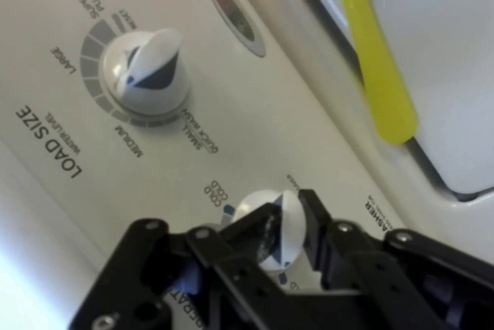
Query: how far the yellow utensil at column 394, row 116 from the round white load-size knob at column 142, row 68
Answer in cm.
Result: 15.9
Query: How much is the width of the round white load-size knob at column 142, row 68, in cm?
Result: 3.7
